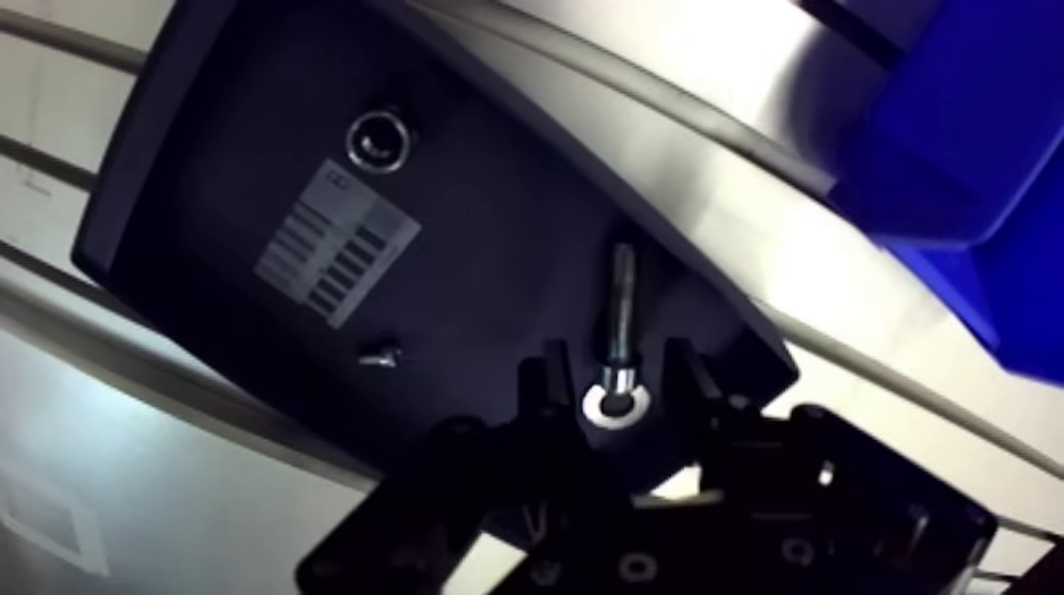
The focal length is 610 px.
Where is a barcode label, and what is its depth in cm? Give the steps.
Pixel: (345, 234)
Edge pixels: (289, 213), (379, 280)
Span in the image = sqrt((379 - 289)^2 + (280 - 213)^2) = 112 px
Real span ≈ 3.6 cm
Distance = focal length * real span / span in the image = 610 * 3.6 / 112 = 19.6 cm
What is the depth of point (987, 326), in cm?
16.2
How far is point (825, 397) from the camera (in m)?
0.222
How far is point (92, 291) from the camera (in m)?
0.206
